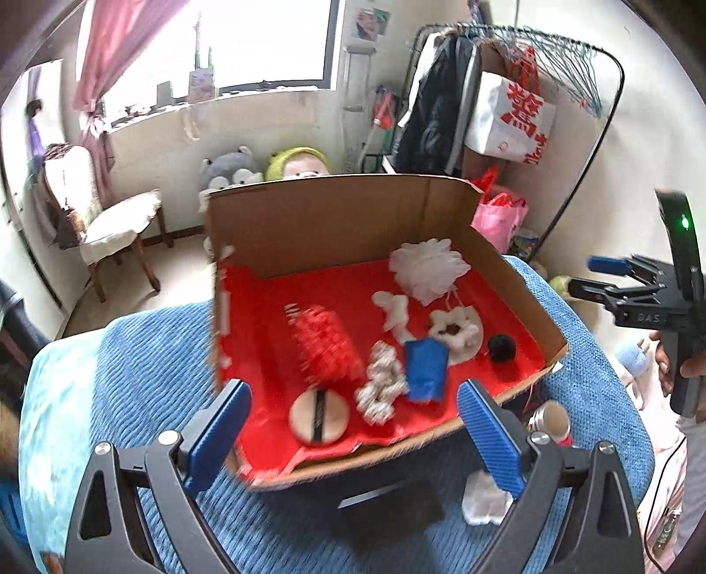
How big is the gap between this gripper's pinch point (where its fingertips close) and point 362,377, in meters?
0.126

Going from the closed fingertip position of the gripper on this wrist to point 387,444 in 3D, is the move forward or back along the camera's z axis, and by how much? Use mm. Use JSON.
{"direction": "forward", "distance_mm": 76}

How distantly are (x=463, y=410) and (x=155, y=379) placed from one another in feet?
0.993

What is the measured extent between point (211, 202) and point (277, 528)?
0.327 metres

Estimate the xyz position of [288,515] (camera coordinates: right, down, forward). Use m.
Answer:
(-0.056, 0.177, 0.176)

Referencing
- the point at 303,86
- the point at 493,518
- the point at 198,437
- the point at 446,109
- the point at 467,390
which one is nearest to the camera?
the point at 198,437

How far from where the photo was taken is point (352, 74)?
1170mm

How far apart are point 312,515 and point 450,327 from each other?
10.15 inches

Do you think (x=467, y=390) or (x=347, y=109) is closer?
(x=467, y=390)

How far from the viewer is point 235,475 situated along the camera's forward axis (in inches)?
5.81

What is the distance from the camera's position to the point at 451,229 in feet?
1.319

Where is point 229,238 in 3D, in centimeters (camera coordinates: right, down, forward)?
(-14.8, -8.2, 29.3)

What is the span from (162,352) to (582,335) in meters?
0.639

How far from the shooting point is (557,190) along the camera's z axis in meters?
0.787

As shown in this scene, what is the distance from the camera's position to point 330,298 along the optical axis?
1.141 ft

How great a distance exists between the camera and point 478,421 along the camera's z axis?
89 mm

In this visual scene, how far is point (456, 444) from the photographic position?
23.3 centimetres

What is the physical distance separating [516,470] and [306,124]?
179.7 centimetres

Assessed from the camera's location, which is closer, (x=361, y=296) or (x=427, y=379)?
(x=427, y=379)

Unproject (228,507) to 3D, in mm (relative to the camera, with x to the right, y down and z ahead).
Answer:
(-110, 175, 169)

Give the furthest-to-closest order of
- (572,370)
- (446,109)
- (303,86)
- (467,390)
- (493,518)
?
(303,86) > (446,109) > (572,370) > (493,518) > (467,390)

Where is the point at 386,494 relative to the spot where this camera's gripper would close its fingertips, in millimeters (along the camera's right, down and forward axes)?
(22, 90, 17)

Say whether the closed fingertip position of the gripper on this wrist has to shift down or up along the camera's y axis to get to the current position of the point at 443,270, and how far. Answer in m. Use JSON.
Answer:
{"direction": "up", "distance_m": 0.080}

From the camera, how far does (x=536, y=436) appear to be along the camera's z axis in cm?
6.6

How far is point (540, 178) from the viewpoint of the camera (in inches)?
33.14

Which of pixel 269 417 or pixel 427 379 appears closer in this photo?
pixel 269 417

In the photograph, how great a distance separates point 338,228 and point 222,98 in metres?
1.537
